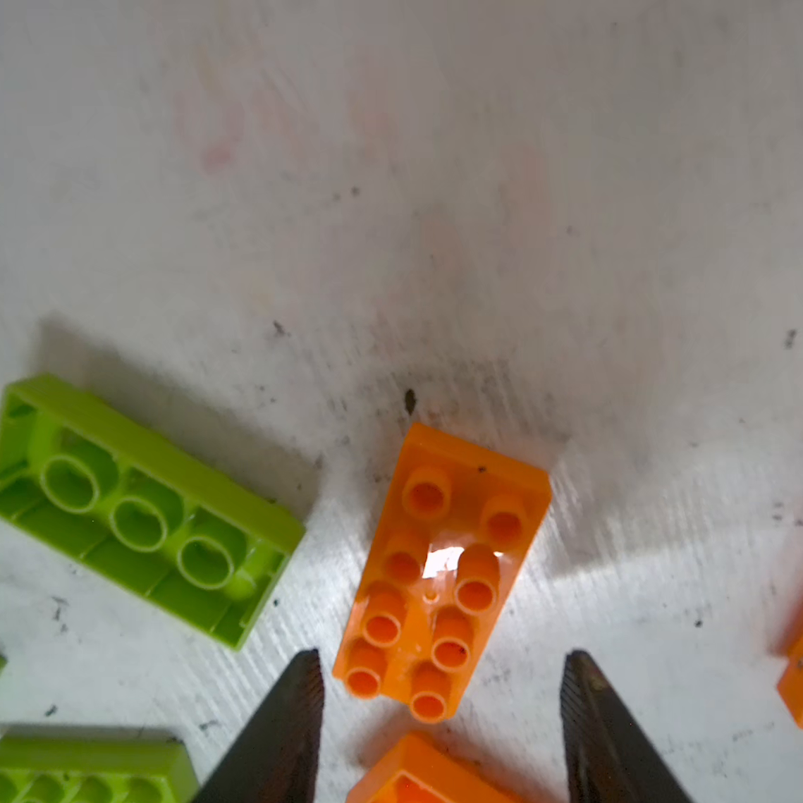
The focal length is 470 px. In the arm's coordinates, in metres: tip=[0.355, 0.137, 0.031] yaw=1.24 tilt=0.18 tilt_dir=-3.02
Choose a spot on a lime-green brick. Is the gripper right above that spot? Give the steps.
Lime-green brick: pixel (92, 483)
Spot straight below the gripper: (449, 653)
Error right in the image ~ -0.084 m
Error up in the image ~ 0.030 m
Image right, in the arm's axes = (cos(yaw), sin(yaw)) = (cos(1.24), sin(1.24)) = (0.325, 0.946)
Image up, in the arm's axes = (-sin(yaw), cos(yaw)) = (-0.946, 0.325)
Move = error right * image right + error up * image up = -0.084 * (0.325, 0.946) + 0.030 * (-0.946, 0.325) = (-0.056, -0.070) m
New position = tip + move = (0.355, 0.137) + (-0.056, -0.070) = (0.299, 0.067) m
Distance to move = sqrt((-0.056)**2 + (-0.070)**2) = 0.090 m
Lined up (within 0.02 m)? 0.090 >= 0.02, so no
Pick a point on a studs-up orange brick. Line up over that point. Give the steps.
Studs-up orange brick: pixel (467, 500)
Spot straight below the gripper: (449, 653)
Error right in the image ~ 0.003 m
Error up in the image ~ 0.033 m
Image right, in the arm's axes = (cos(yaw), sin(yaw)) = (cos(1.24), sin(1.24)) = (0.325, 0.946)
Image up, in the arm's axes = (-sin(yaw), cos(yaw)) = (-0.946, 0.325)
Move = error right * image right + error up * image up = 0.003 * (0.325, 0.946) + 0.033 * (-0.946, 0.325) = (-0.030, 0.014) m
New position = tip + move = (0.355, 0.137) + (-0.030, 0.014) = (0.325, 0.151) m
Distance to move = sqrt((-0.030)**2 + 0.014**2) = 0.033 m
Lined up to begin with (within 0.02 m)? 0.033 >= 0.02, so no
